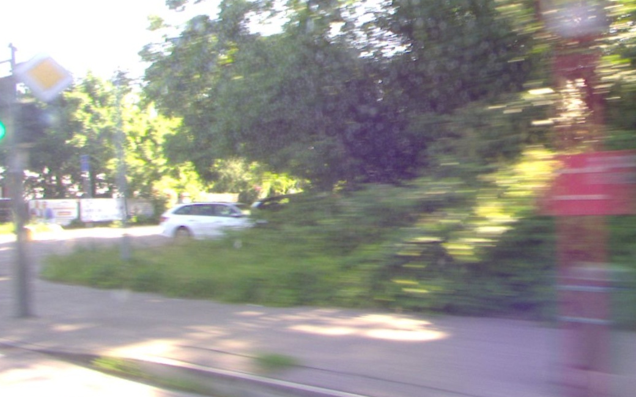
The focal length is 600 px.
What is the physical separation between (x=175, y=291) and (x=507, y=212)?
5.95 metres

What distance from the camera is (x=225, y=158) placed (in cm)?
2070

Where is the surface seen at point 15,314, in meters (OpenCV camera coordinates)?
(-4.23, 1.59, 9.45)

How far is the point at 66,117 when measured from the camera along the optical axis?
3555cm

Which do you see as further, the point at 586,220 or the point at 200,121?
the point at 200,121

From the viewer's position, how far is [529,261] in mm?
7410

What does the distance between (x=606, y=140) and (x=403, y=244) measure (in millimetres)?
4342

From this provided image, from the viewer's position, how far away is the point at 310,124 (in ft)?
56.9

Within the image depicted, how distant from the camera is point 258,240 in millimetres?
11764

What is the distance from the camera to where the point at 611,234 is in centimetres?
685

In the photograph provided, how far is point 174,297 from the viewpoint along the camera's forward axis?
1074cm

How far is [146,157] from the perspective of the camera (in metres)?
36.9

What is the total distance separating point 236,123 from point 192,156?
16.9 ft

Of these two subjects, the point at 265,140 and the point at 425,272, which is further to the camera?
the point at 265,140

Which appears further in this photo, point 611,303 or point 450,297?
point 450,297

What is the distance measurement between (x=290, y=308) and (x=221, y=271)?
9.26ft

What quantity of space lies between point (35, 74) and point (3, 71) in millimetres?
395

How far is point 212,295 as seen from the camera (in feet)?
34.4

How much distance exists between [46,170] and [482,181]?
32.7 m

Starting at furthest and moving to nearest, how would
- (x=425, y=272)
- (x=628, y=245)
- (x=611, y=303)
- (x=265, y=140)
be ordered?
(x=265, y=140)
(x=425, y=272)
(x=628, y=245)
(x=611, y=303)

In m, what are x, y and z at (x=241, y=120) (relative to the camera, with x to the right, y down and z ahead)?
(-2.16, -2.21, 18.26)

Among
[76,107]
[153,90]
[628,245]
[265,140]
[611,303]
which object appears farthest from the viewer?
[76,107]

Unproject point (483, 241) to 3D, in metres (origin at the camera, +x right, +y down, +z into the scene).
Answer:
(2.00, 0.51, 7.05)
